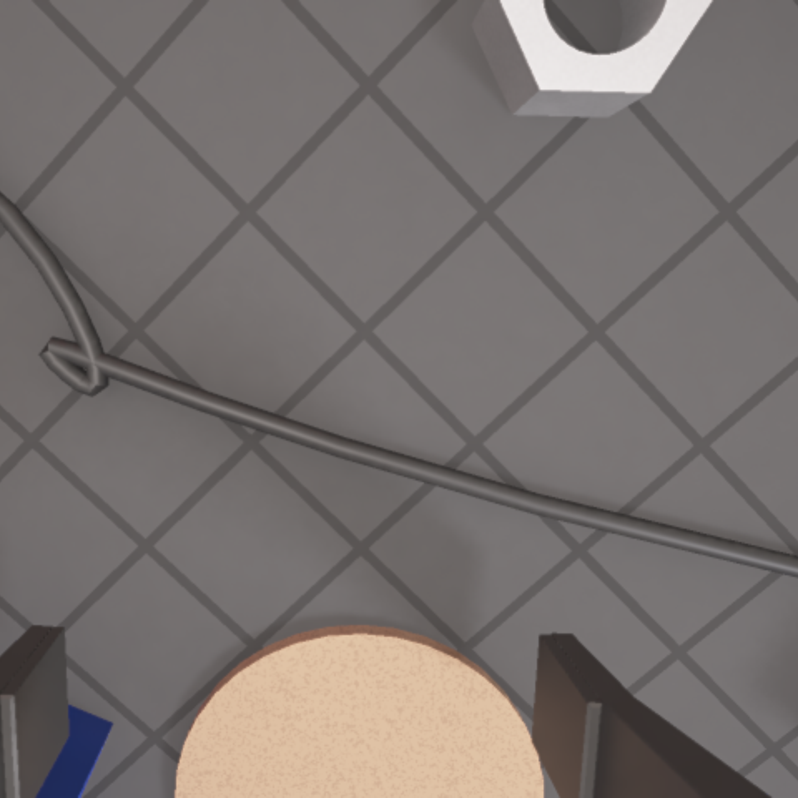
What move in the plane perpendicular to the gripper's axis makes the tool tip face the coaster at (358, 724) head-on (inches)? Return JSON. Positive means right and down.
Answer:
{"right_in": 0.5, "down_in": 0.7}
gripper to pixel (773, 127): go left or go right? Return JSON.
Answer:
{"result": "right"}
How far do the arm's fingertips sit from the nut (inches)? Return JSON.
Answer:
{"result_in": 4.8}
What tool-frame translation puts the tip on pixel (461, 178) (inches)? Return JSON. Count right and down and forward as positive.
Answer:
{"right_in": 1.3, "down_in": -3.9, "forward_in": 0.6}
Should the end effector go left or right so it's aligned with pixel (235, 296)? Return JSON.
Answer:
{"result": "left"}
